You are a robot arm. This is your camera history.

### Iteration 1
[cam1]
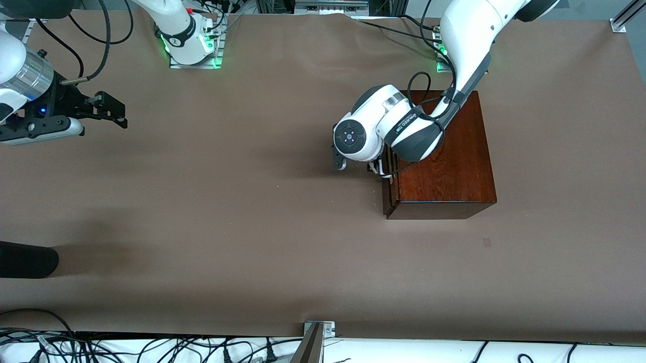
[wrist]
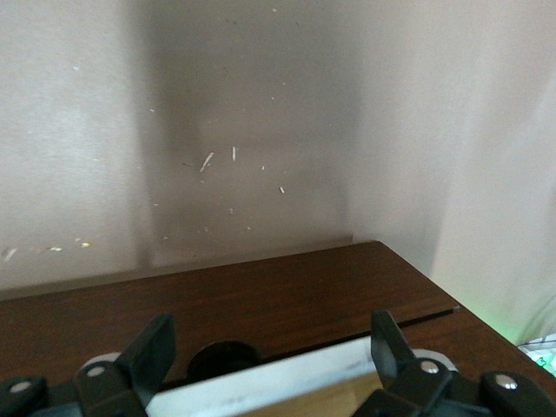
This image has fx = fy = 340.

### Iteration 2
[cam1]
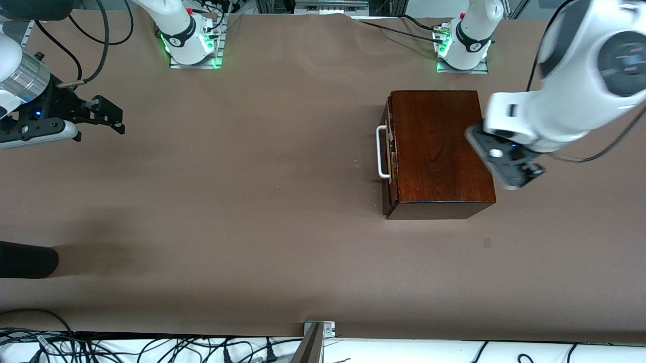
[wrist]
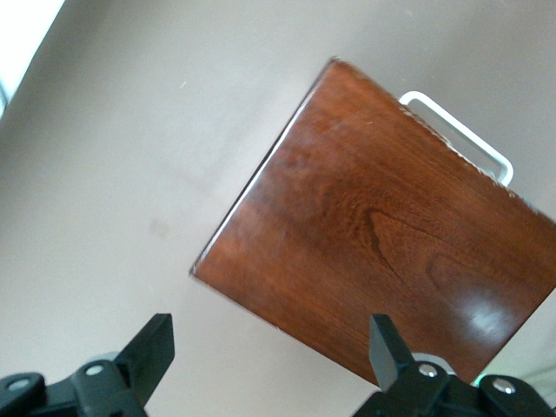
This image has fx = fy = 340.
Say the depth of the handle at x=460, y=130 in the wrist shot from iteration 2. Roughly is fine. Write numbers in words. Fifteen inches
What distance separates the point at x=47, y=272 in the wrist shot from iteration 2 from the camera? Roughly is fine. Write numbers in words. Twenty-two inches
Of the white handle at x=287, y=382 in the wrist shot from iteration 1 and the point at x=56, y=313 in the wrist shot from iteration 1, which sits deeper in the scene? The point at x=56, y=313 in the wrist shot from iteration 1
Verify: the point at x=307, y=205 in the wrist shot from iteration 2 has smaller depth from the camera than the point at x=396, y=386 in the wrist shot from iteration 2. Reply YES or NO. NO
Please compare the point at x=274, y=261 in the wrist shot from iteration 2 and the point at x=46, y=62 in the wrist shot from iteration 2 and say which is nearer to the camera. The point at x=274, y=261 in the wrist shot from iteration 2
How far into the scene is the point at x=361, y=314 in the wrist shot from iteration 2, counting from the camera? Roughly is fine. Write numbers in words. Fourteen inches
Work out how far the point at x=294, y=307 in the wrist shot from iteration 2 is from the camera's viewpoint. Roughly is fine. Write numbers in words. Fourteen inches
